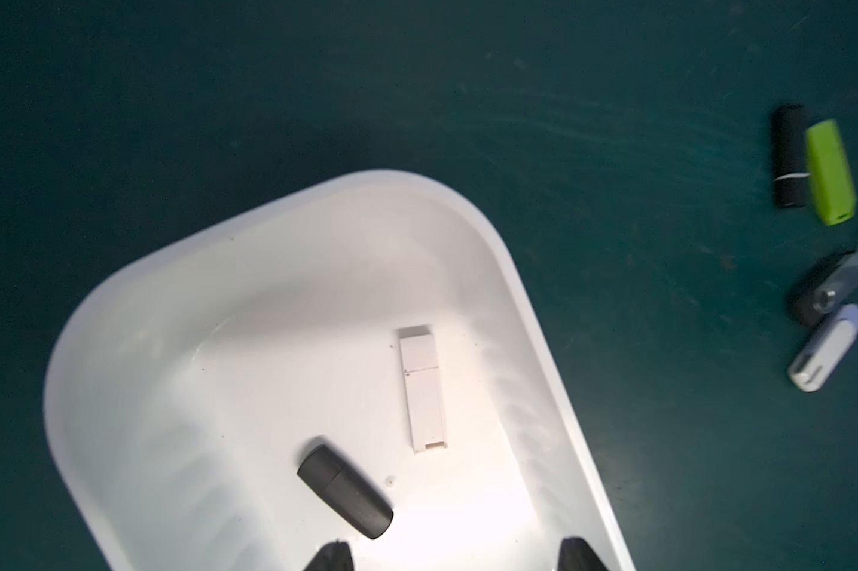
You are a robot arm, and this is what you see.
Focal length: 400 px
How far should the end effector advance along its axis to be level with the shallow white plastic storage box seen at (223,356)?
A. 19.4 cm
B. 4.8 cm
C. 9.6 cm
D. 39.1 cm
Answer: C
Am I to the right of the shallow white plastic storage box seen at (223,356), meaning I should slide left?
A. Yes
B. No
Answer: A
